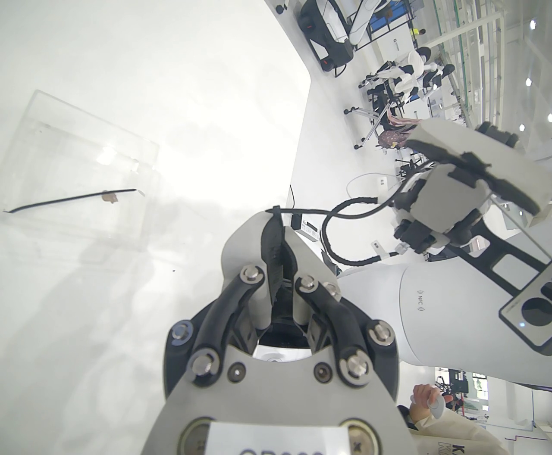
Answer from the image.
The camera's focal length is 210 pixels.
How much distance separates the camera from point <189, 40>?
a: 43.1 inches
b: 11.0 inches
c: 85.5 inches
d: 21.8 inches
b
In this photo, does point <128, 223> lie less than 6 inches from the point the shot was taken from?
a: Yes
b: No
b
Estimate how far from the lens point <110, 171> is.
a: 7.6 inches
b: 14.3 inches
a
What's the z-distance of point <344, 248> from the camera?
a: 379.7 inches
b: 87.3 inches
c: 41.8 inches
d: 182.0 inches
b
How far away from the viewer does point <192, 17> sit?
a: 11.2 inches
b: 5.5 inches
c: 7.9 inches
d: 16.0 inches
a
